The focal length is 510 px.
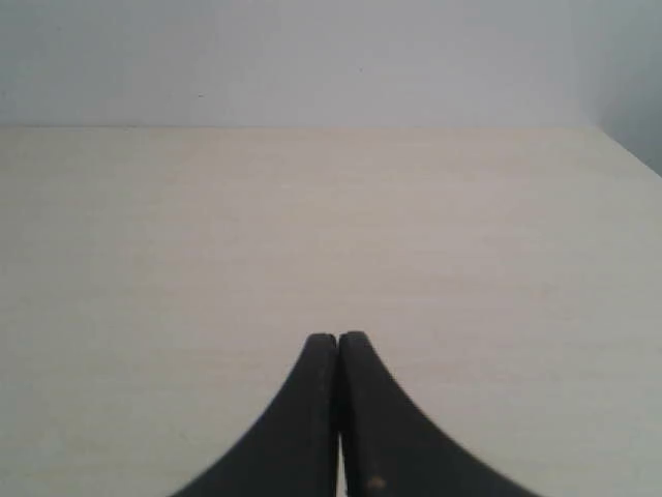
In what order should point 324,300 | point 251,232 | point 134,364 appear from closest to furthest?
1. point 134,364
2. point 324,300
3. point 251,232

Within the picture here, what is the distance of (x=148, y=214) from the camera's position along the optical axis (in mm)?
490

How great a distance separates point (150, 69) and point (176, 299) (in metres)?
0.346

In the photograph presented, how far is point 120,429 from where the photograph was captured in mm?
298

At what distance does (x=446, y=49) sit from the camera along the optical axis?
62.0 cm

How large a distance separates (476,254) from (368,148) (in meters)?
0.230

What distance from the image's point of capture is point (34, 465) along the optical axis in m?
0.278

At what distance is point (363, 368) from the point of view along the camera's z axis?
0.320ft

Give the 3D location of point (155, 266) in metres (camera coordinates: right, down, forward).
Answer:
(-0.144, 0.032, 0.424)

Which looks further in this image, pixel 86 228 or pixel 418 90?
pixel 418 90

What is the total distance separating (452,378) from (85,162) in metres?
0.463

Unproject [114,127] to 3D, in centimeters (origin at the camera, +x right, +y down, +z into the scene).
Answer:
(-27.5, -12.9, 65.7)

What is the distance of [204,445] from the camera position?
0.290 meters

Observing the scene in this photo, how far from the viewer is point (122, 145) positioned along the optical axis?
615 millimetres

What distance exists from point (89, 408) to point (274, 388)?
0.111 meters

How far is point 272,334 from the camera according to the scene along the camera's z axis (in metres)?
0.362

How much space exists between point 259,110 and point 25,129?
0.291m

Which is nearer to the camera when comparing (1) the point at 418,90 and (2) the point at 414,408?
(2) the point at 414,408

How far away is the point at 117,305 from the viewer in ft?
1.260

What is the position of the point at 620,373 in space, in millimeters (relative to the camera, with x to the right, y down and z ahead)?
(193, 96, 342)

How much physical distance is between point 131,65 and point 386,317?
445 millimetres

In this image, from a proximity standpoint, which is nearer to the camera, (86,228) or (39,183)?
(86,228)

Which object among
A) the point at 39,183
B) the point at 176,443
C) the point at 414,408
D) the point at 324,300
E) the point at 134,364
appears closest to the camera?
the point at 414,408
